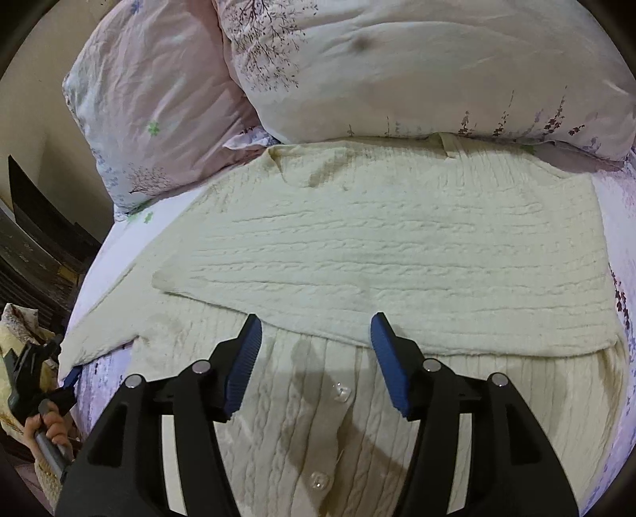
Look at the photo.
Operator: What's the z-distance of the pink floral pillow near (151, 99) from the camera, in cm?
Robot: Around 21.1 cm
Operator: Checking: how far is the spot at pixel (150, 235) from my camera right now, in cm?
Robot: Around 31.2 cm
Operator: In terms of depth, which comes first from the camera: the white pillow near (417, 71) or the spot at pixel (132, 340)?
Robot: The white pillow near (417, 71)
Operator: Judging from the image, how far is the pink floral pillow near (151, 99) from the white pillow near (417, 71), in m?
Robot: Around 0.311 m
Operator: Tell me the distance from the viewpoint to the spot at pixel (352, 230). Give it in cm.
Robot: Around 18.0 cm
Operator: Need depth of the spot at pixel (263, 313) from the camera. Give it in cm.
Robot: Around 16.6 cm
